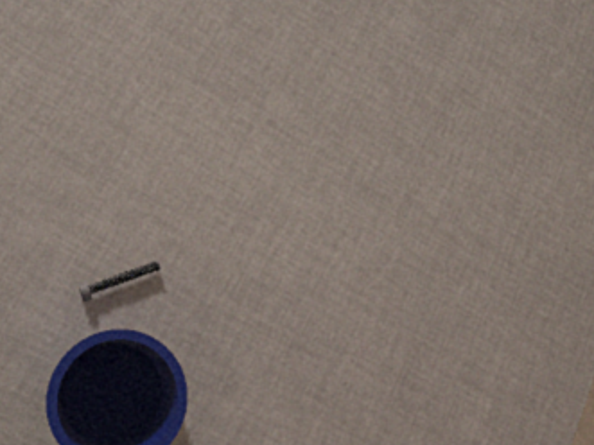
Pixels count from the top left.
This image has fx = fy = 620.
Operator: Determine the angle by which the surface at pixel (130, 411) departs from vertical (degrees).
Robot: 90°
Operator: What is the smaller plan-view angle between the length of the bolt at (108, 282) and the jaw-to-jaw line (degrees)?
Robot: 22°
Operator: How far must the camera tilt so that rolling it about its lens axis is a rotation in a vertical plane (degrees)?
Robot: 67°
